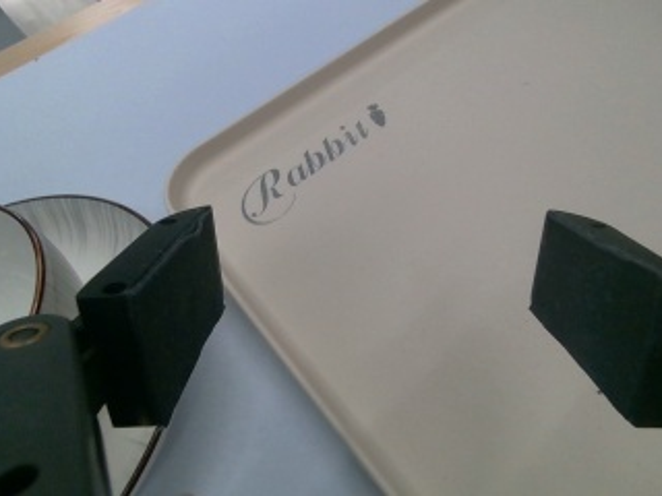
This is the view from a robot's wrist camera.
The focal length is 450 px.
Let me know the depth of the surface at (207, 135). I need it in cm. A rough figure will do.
~28 centimeters
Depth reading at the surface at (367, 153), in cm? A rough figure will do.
~24 centimeters
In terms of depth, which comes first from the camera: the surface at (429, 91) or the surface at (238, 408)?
The surface at (238, 408)
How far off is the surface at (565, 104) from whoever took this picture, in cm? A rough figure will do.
~24 centimeters
